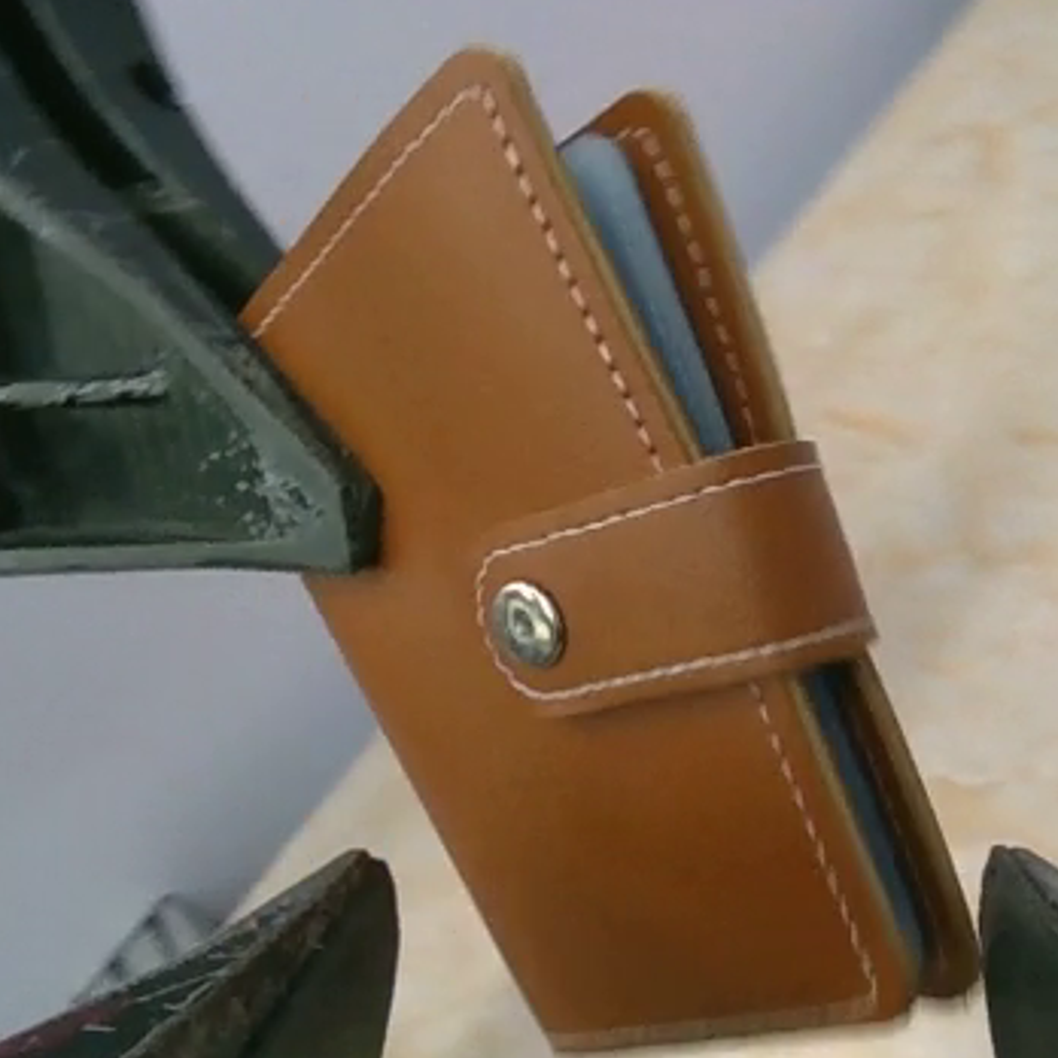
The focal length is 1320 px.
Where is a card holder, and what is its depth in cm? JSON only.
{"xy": [603, 624], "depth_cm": 13.7}
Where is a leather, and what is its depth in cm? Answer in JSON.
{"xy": [719, 536], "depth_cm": 12.6}
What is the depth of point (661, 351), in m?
0.13
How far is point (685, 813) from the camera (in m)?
0.14
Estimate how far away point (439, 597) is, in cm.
15.5
